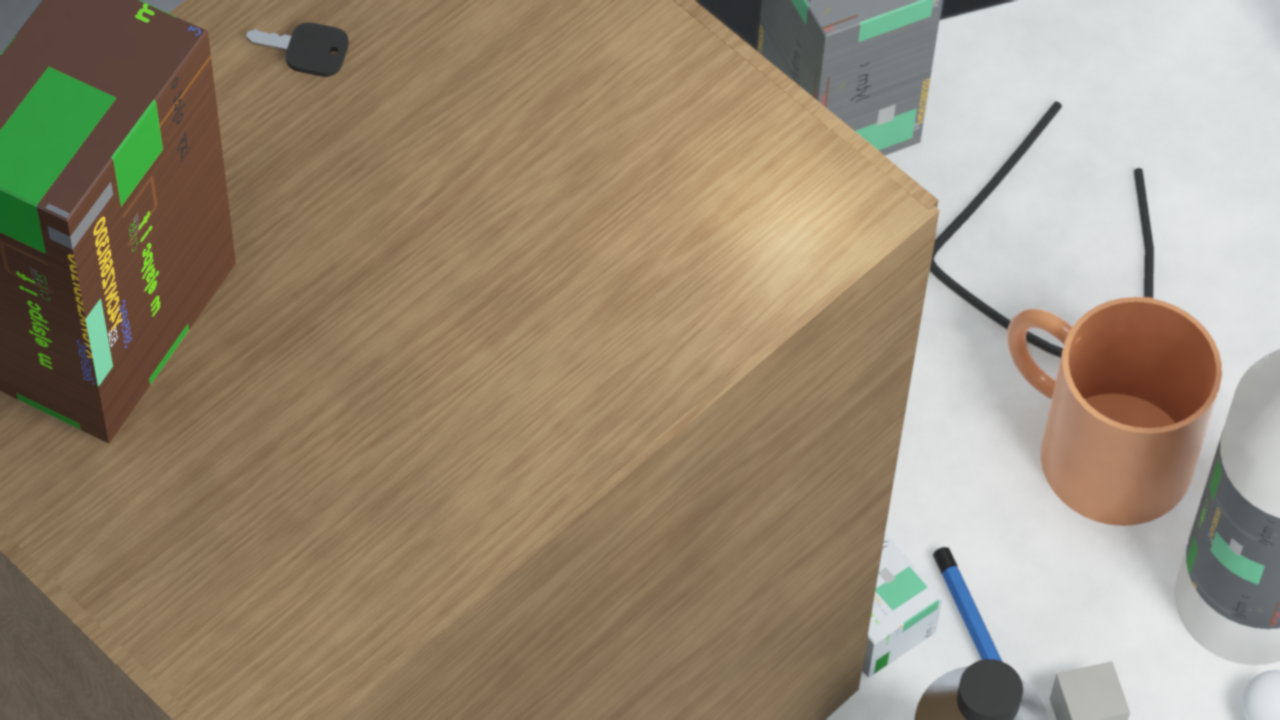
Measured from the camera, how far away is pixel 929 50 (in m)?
2.002

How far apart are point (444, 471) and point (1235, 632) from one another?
22.73 inches

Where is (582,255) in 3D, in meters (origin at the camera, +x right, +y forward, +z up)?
(-0.023, 1.514, 0.042)

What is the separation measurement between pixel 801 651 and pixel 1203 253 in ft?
1.309

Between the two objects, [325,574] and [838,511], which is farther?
[838,511]

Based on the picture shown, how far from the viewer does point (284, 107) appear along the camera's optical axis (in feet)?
5.080

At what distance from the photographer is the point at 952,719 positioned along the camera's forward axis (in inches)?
69.60

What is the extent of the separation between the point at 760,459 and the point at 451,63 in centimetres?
20.9

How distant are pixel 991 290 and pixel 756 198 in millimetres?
518

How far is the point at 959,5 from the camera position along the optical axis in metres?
3.313

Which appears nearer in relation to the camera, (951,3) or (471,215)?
(471,215)

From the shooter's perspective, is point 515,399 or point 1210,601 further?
point 1210,601

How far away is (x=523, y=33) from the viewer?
5.156 feet

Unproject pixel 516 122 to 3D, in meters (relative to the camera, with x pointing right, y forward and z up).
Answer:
(-0.051, 1.548, 0.098)

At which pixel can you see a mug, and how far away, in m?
(1129, 385), 1.983 m

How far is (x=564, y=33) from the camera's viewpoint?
5.157 feet

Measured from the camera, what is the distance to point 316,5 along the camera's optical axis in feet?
5.171

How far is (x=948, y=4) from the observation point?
10.871 feet
